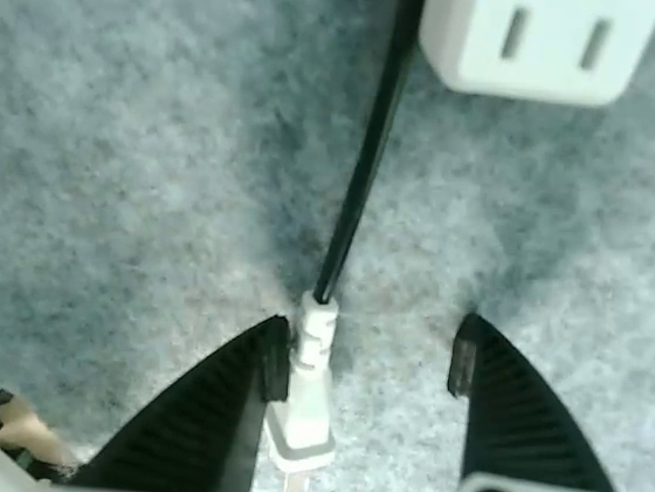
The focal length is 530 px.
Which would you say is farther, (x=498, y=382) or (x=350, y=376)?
(x=350, y=376)

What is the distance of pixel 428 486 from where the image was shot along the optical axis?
0.149m

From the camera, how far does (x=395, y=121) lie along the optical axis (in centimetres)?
10.0

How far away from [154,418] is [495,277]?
0.073 metres

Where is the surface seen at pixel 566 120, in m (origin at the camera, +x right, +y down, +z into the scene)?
(0.044, -0.023, 0.096)

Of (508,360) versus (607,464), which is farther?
(607,464)

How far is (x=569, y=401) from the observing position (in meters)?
0.128

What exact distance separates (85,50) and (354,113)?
0.052 m

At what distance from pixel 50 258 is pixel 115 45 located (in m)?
0.054

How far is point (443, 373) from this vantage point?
0.128m

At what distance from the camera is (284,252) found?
117mm

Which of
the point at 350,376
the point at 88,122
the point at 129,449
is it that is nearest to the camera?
the point at 129,449

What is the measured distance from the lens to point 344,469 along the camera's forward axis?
149 mm

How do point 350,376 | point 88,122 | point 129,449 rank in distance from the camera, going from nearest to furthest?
point 129,449 → point 88,122 → point 350,376

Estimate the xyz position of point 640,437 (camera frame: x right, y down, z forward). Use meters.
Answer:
(0.077, 0.047, 0.131)

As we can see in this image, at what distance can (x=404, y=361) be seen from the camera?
5.03 inches

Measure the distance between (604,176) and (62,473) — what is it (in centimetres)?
17.0

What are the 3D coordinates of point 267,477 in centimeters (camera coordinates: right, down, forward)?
(-1.7, 6.6, 15.4)

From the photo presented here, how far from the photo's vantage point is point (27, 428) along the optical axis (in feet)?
0.512

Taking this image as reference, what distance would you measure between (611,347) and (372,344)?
0.053 metres

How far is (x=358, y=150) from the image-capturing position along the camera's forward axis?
0.340 ft

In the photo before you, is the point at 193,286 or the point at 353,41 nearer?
the point at 353,41
